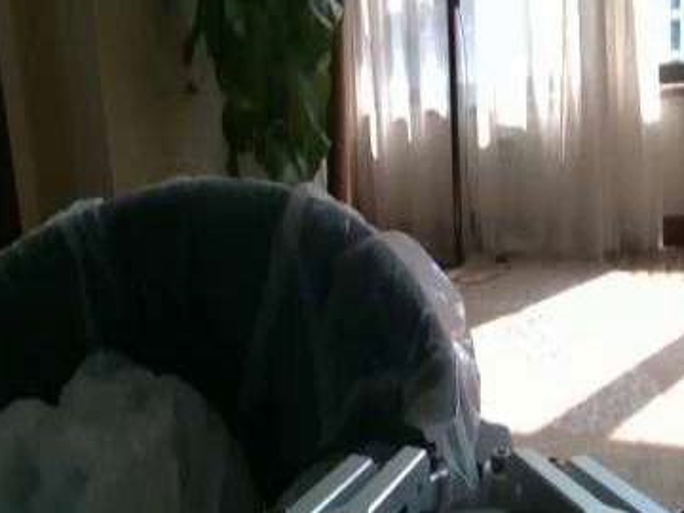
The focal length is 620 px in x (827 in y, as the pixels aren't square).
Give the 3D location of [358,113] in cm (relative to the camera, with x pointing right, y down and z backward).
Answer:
(7.8, -48.1, -278.6)

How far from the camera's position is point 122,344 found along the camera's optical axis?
0.259 m

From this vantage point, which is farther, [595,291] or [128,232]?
[595,291]

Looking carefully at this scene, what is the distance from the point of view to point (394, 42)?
272.6 cm

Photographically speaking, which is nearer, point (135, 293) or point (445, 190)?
point (135, 293)

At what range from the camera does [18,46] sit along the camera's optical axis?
2323 mm

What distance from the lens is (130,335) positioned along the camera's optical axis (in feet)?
0.851

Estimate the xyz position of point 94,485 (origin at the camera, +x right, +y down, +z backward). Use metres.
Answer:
(-0.079, 0.056, -0.214)

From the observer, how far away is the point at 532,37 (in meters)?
2.386

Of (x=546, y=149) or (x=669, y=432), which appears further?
(x=546, y=149)

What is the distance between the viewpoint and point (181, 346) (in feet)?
0.856

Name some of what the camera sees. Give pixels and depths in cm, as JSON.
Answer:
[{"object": "bin", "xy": [192, 322], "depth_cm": 26.1}]

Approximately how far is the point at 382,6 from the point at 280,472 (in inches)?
103.82

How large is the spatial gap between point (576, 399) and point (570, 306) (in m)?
0.592

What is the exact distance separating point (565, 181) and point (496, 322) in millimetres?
759

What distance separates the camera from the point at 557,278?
2123mm

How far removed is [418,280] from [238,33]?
1863 mm

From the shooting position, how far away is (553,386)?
139.3 centimetres
